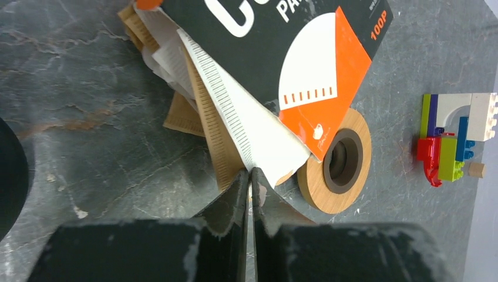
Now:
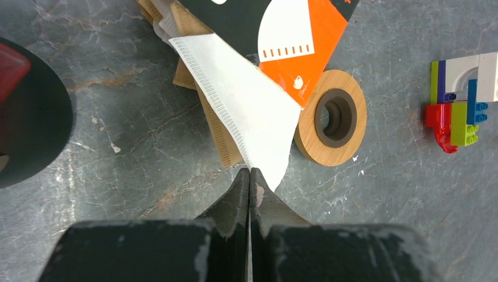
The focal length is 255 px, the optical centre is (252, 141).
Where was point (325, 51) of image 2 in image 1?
[348, 94]
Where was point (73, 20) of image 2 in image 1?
[24, 38]
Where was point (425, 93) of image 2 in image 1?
[416, 125]
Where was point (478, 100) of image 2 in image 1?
[468, 138]
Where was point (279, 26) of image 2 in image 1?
[304, 66]
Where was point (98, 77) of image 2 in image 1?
[58, 118]
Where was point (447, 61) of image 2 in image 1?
[440, 95]
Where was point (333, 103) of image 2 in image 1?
[339, 142]
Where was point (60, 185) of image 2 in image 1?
out of view
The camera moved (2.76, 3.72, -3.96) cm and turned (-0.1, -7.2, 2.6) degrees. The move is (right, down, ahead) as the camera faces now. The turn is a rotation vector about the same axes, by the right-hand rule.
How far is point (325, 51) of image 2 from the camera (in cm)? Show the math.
In image 1: (348, 94)
Lens distortion: small
Without the rotation = (348, 94) rotated by (0.1, 7.2, -2.6) degrees = (384, 86)
Disparity in x = 384 - 325 = 59 px
Pixels from centre = 384 - 252 = 132 px
Depth = (focal length × move right - pixels from centre × move ahead) / disparity = (255 × 2.76 - 132 × (-3.96)) / 59 = (703.8 - (-522.72)) / 59 = 1226.52 / 59 = 20.8 cm
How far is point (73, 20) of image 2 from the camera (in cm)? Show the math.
In image 1: (24, 38)
Lens distortion: small
Without the rotation = (24, 38) rotated by (0.1, 7.2, -2.6) degrees = (72, 56)
Disparity in y = 56 - 20 = 36 px
Pixels from centre = 56 - 141 = -85 px
Depth = (focal length × move down - pixels from centre × move ahead) / disparity = (255 × 3.72 - (-85) × (-3.96)) / 36 = (948.6 - 336.6) / 36 = 612 / 36 = 17.0 cm
